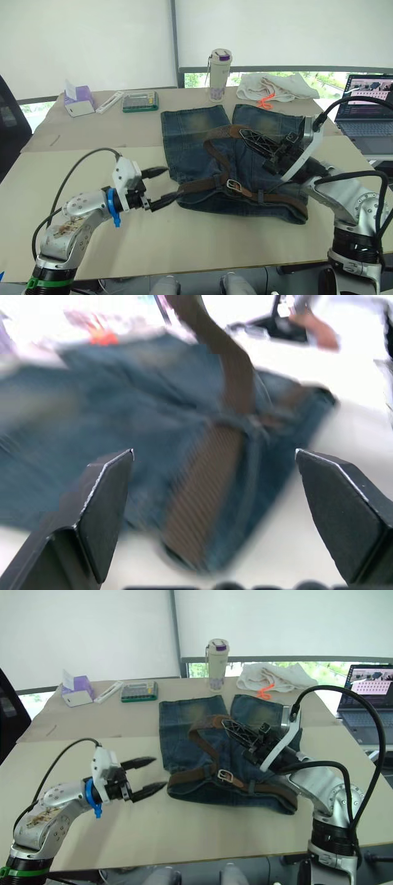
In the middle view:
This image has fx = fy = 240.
[request] From the camera, how far is point (254,507) in m? A rough figure will do.
[reply] roughly 0.21 m
[request] Now find how far point (89,496) is from point (203,498). (in m) A rough figure will do.
[reply] roughly 0.14 m
[request] How far back from the lens is point (89,496) in m? A rough figure will do.
[reply] roughly 0.06 m
[request] Find the distance between point (15,535) and point (167,538). (in m) A rough figure will do.
[reply] roughly 0.12 m
[request] Pick the nearer of point (15,535) and point (50,473).
[reply] point (15,535)
